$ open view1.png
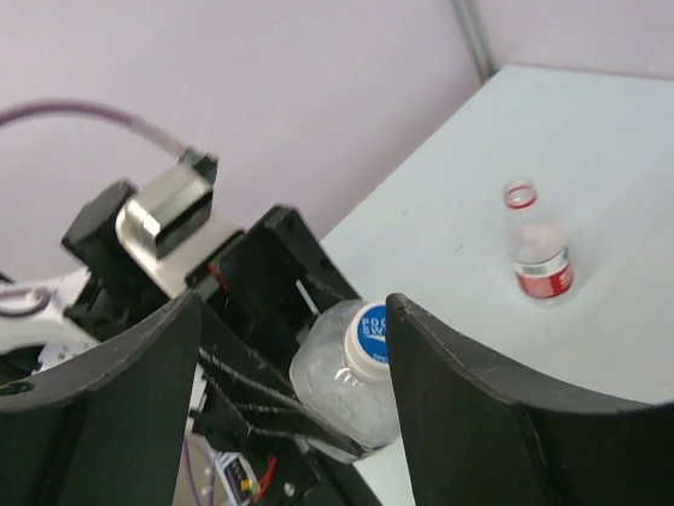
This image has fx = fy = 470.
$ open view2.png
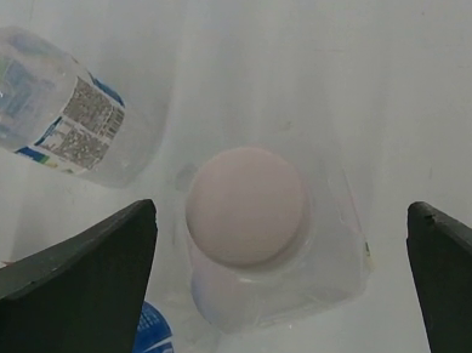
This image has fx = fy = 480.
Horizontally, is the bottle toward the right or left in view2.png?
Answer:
Left
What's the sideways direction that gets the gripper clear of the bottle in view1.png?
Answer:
Left
